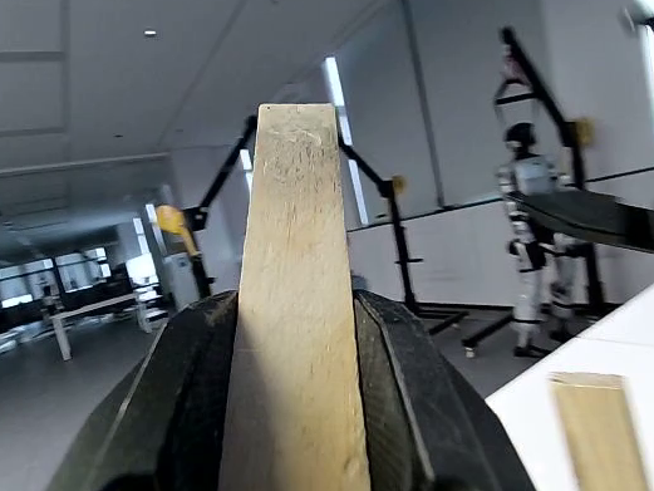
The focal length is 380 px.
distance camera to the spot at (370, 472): 7 centimetres
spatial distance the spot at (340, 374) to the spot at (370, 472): 2 centimetres
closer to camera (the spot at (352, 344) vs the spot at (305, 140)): the spot at (352, 344)
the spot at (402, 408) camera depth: 6 centimetres
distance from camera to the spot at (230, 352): 8 centimetres
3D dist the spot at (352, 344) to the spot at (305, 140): 7 centimetres
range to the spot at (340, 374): 8 centimetres
